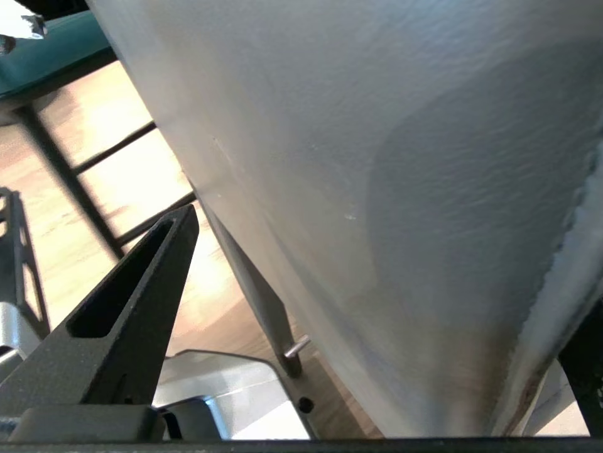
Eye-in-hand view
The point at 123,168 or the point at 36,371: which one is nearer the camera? the point at 36,371
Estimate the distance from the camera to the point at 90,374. about 0.07 m
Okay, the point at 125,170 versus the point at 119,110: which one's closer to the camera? the point at 125,170
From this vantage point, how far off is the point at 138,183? about 1.30 m
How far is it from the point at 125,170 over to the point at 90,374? about 1.41 m
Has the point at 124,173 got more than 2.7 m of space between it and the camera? no
